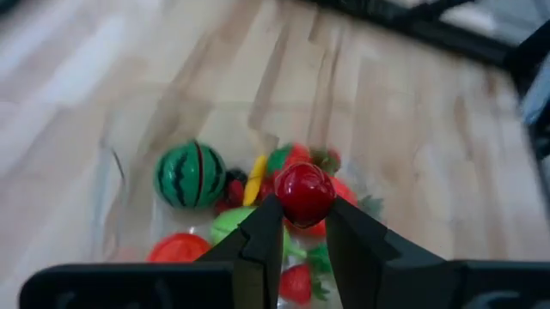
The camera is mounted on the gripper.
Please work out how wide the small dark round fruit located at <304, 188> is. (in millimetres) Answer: 19 millimetres
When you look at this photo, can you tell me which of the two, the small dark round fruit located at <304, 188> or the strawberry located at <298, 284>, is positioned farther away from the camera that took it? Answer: the strawberry
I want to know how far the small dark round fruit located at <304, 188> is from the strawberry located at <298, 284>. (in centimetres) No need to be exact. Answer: 17 centimetres
